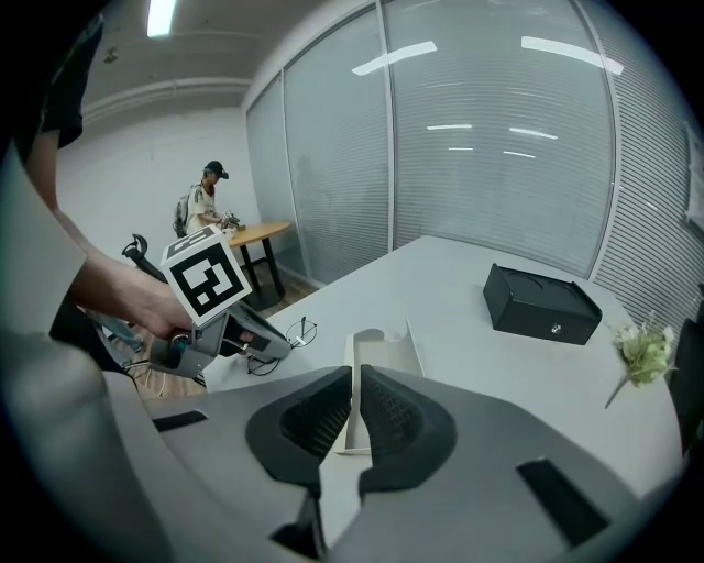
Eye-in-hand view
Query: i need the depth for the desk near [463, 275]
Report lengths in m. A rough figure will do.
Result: about 0.46 m
